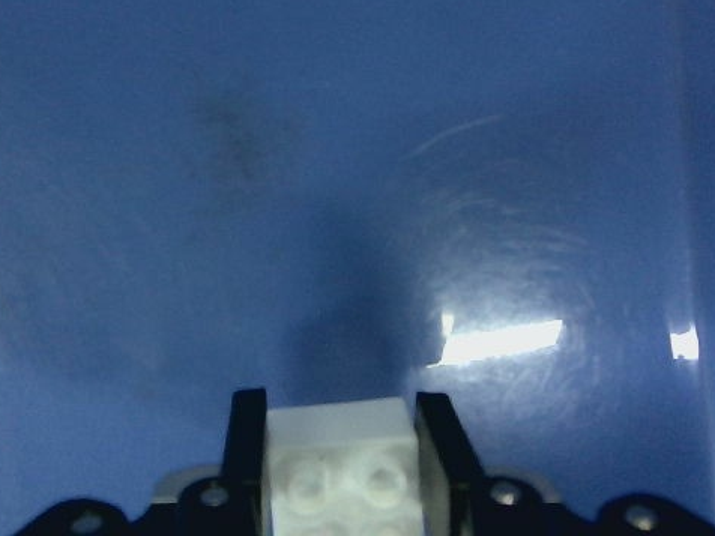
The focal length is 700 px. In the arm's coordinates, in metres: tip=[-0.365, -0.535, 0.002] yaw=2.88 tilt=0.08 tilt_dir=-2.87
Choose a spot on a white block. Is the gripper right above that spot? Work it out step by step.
White block: pixel (341, 460)
Spot straight below the gripper: (347, 428)
Error right in the picture ≈ -0.003 m
Error up in the picture ≈ 0.000 m
Picture right, in the arm's axes = (cos(yaw), sin(yaw)) = (cos(2.88), sin(2.88)) = (-0.966, 0.259)
Picture up, in the arm's axes = (-sin(yaw), cos(yaw)) = (-0.259, -0.966)
Move = error right × picture right + error up × picture up = -0.003 × (-0.966, 0.259) + 0.000 × (-0.259, -0.966) = (0.003, -0.001) m
New position = tip + move = (-0.365, -0.535) + (0.003, -0.001) = (-0.362, -0.536) m
Length of the move = √(0.003² + (-0.001)²) = 0.003 m
Lined up (within 0.02 m)? 0.003 < 0.02, so yes
